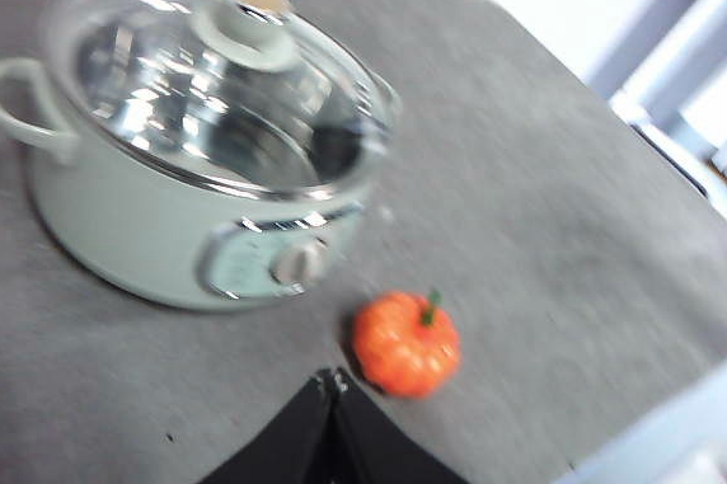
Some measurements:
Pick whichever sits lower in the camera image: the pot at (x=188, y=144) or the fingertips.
The fingertips
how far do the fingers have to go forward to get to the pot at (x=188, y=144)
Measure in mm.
About 412 millimetres
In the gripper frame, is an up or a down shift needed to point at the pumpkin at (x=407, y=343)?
Down
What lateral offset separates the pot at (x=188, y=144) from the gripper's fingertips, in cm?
Left: 12.8 centimetres
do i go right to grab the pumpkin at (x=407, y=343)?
Yes
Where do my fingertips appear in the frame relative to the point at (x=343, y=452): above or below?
Above
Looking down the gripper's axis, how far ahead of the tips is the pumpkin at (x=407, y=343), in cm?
About 27.0 centimetres
